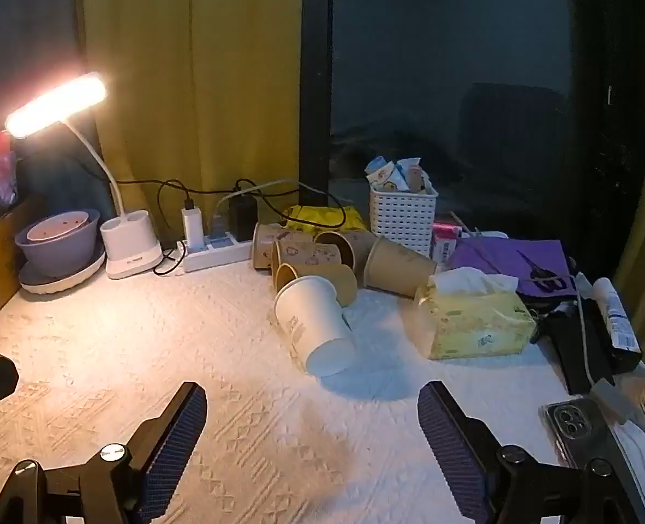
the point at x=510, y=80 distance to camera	26.0 inches.
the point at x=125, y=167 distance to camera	18.6 inches.
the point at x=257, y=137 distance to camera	20.0 inches.
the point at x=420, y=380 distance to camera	12.2 inches.
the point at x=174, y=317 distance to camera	15.6 inches.
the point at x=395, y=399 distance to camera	11.3 inches.
